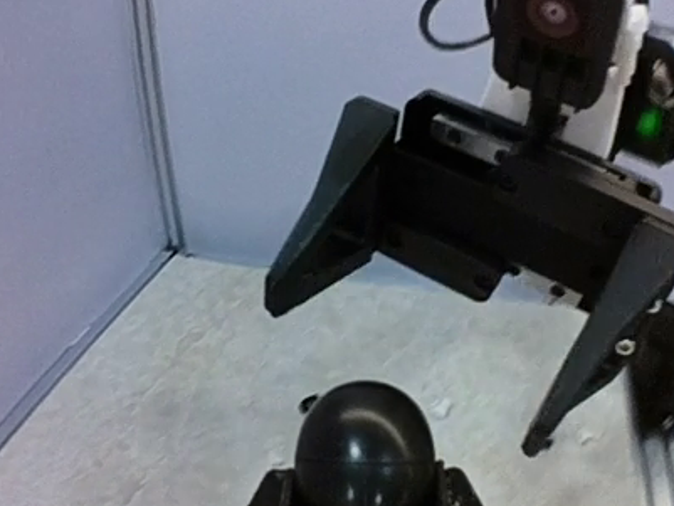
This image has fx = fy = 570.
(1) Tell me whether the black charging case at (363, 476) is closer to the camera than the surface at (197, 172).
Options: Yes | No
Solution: Yes
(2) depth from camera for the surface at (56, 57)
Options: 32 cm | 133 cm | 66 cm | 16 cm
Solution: 66 cm
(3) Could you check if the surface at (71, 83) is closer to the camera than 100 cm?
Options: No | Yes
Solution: Yes
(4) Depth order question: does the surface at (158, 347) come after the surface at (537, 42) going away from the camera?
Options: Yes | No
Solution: Yes
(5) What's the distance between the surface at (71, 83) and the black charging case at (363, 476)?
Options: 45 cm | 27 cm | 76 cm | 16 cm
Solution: 76 cm
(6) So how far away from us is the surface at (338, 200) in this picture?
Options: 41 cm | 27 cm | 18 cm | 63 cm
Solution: 18 cm
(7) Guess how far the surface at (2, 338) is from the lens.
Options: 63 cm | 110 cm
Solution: 63 cm
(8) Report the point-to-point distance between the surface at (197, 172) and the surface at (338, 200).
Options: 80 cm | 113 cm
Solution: 80 cm
